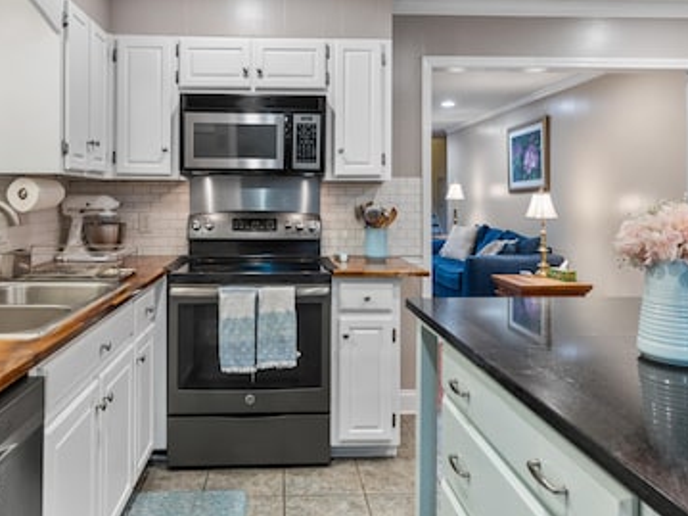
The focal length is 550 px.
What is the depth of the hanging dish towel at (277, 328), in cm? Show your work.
Edges: (278, 286), (277, 369)
True span ≈ 39.4 cm
Span in the image = √((278 − 277)² + (369 − 286)²) = 83 px
Depth = focal length × true span / span in the image = 550 × 39.4 / 83 = 261.1 cm
